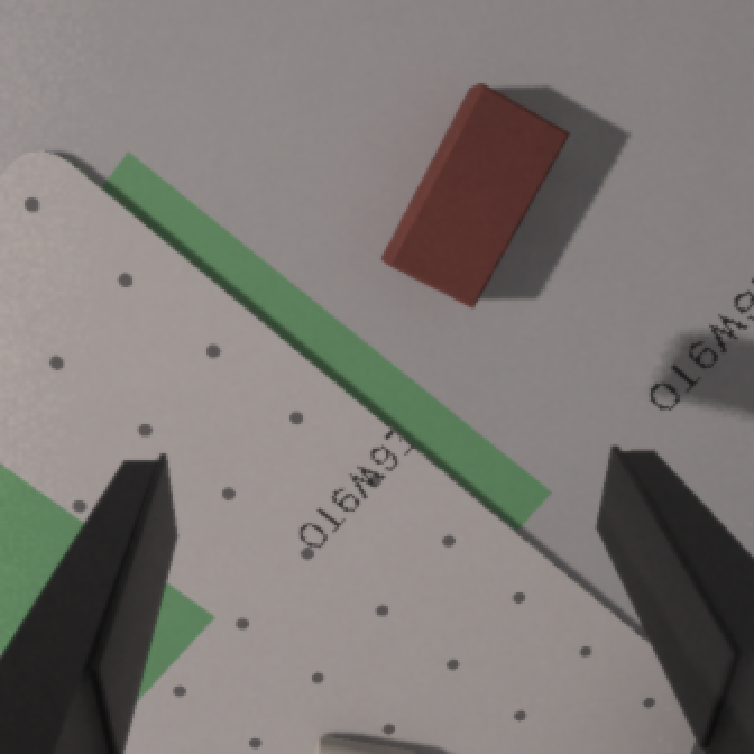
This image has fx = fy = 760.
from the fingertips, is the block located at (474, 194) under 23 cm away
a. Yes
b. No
a

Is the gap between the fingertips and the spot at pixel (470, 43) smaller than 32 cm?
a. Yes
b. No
a

